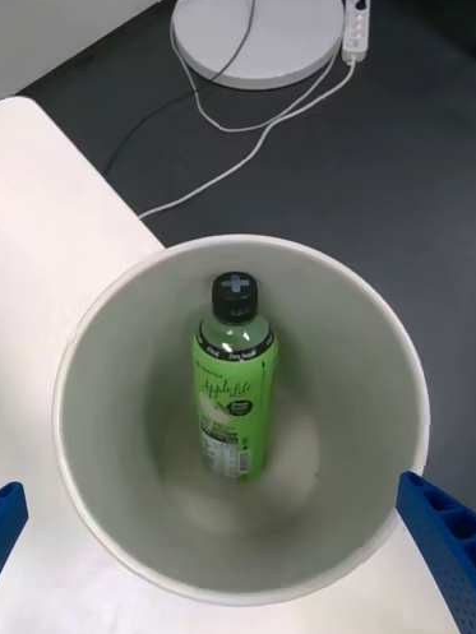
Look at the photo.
[request] For the log: distance between the spot at pixel <8, 3> and the power strip near <357, 15>?
[reply] Approx. 108.9 centimeters
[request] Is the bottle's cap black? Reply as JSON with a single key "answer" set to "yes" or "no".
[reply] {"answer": "yes"}
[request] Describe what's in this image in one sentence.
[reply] A wrist or gripper camera looks down into a round whitish container with a green bottle standing inside, on a white surface with cables on the dark floor beyond and blue gripper fingers at the edges.
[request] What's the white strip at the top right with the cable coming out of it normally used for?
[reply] It's normally used to supply mains power to several plugged-in devices.
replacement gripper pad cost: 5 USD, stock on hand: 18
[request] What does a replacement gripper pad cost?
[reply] 5 USD
